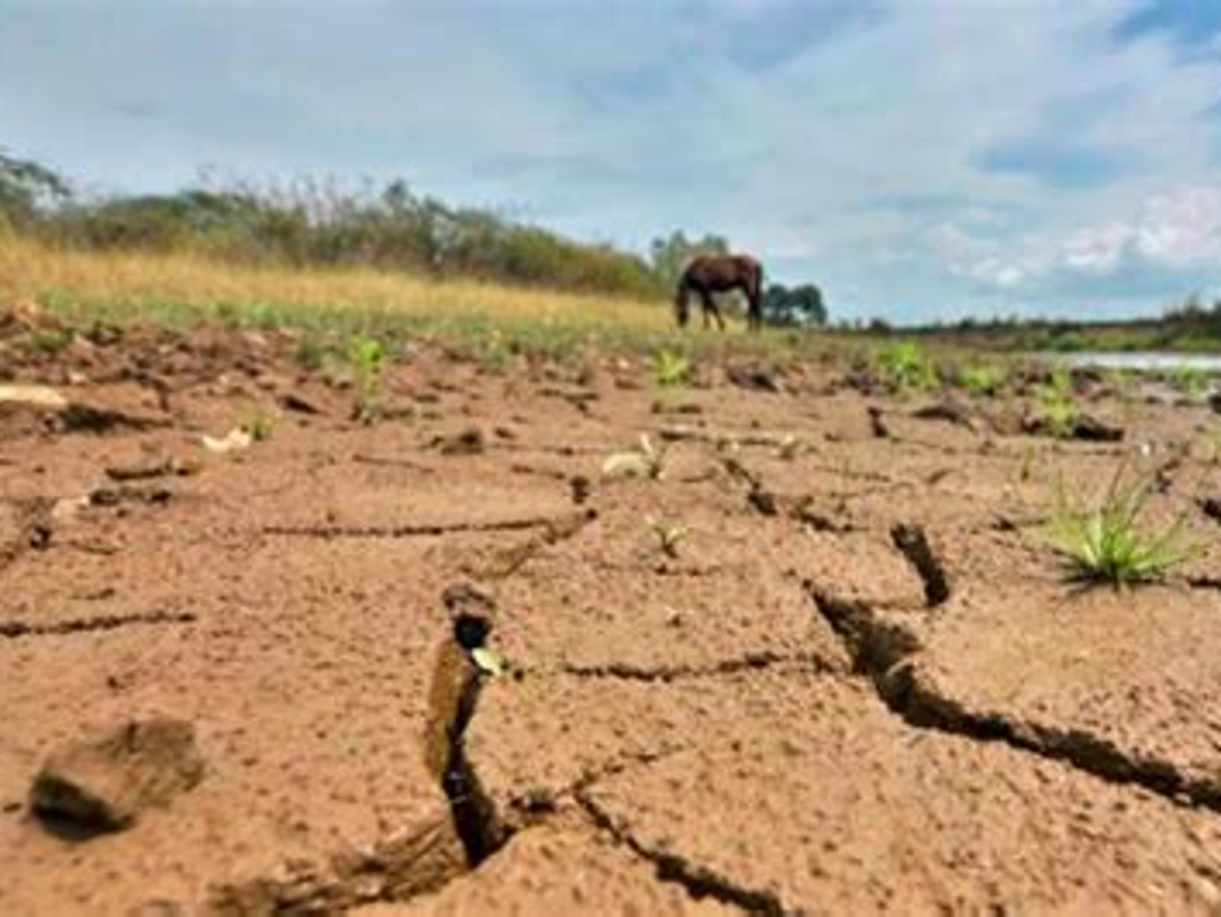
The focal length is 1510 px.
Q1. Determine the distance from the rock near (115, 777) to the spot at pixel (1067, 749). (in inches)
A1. They're about 25.9 inches apart.

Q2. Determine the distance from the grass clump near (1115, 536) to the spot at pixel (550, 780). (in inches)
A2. They're about 26.3 inches apart.

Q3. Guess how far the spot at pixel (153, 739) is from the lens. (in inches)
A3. The camera is 40.2 inches from the spot at pixel (153, 739).

